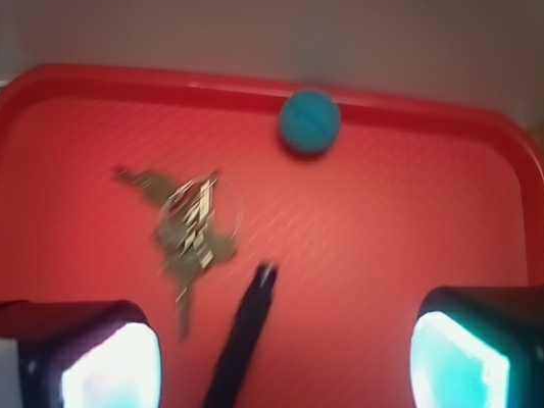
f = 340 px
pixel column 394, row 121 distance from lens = 0.24m
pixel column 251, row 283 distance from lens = 0.21m
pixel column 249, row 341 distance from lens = 0.20m
